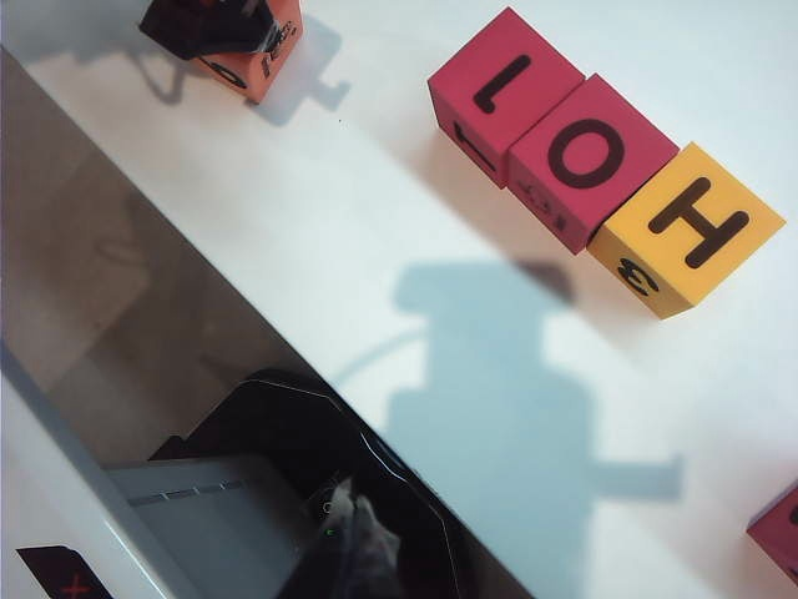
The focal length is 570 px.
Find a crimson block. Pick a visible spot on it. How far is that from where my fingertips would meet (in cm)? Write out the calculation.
Where the fingertips would meet: at (353, 518), depth ≈ 9.6 cm
Crimson block: at (580, 162), depth ≈ 24.2 cm
Ahead = object depth − fingertip depth = 24.2 − 9.6 = 14.6 cm
Right of the fingertips ≈ 8.3 cm
Down from the fingertips ≈ -9.5 cm
Total distance = √(ahead² + right² + down²) = √(14.6² + 8.3² + (-9.5)²) = 19.3 cm
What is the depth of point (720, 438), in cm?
26.7
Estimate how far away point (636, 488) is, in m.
0.270
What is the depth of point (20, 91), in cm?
126.2
